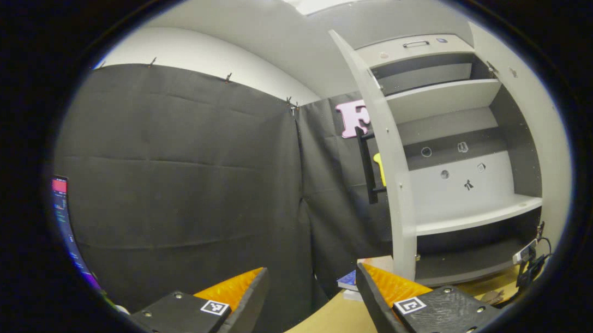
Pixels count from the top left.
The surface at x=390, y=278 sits 3.7 inches from the camera.
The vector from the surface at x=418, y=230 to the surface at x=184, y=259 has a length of 37.6 inches.
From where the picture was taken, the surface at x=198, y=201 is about 29.9 inches away.
